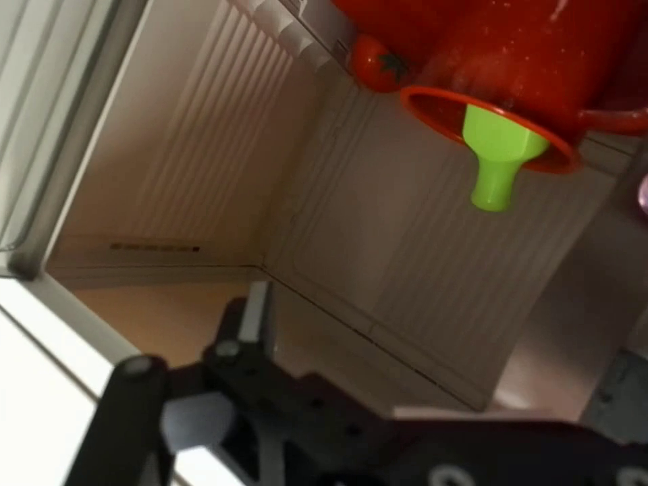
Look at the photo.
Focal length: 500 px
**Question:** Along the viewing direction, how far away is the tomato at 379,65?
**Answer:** It's roughly 43 cm from the lens.

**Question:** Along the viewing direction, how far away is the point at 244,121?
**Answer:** It's roughly 40 cm from the lens.

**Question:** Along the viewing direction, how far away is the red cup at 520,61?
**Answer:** It's roughly 21 cm from the lens.

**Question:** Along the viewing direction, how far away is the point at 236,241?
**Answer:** It's roughly 47 cm from the lens.

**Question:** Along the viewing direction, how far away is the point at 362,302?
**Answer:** It's roughly 48 cm from the lens.

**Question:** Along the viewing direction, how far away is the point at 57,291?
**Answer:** It's roughly 23 cm from the lens.

